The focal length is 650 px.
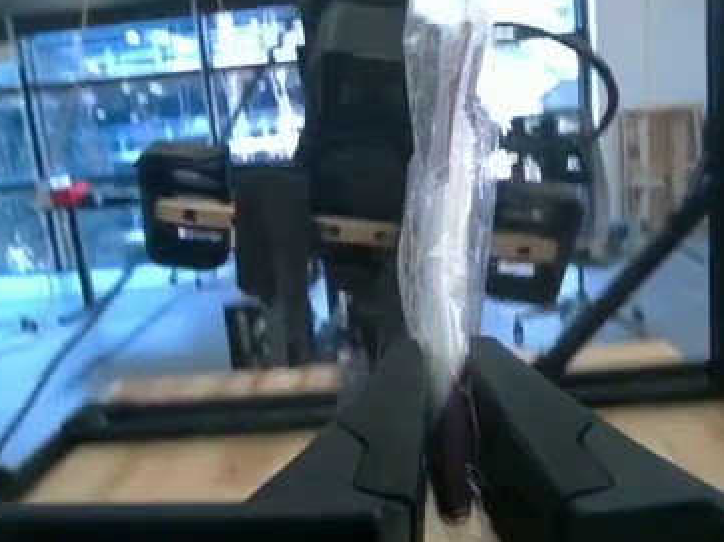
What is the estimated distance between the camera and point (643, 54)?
4.012 m

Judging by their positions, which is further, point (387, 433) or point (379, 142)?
point (379, 142)

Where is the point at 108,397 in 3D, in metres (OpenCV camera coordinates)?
(-0.312, 0.156, 0.817)

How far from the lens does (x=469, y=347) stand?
10.0 centimetres

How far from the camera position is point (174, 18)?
4281 mm

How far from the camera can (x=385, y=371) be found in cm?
9.1

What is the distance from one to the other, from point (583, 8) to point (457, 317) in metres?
4.464

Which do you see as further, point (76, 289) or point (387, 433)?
point (76, 289)

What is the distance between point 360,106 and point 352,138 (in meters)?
0.016

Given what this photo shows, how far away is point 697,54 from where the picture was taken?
3.997 meters

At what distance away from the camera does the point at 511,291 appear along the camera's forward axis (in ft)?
0.927

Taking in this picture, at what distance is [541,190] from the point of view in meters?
0.261

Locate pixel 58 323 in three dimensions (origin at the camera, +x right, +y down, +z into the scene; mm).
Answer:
(-1844, 319, 4023)

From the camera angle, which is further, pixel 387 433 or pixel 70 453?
pixel 70 453

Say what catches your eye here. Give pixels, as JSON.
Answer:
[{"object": "wrapped brush", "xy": [445, 180]}]

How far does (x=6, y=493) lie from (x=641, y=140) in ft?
13.882

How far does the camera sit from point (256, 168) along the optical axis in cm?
25.6

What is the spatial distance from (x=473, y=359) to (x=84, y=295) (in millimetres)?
4680
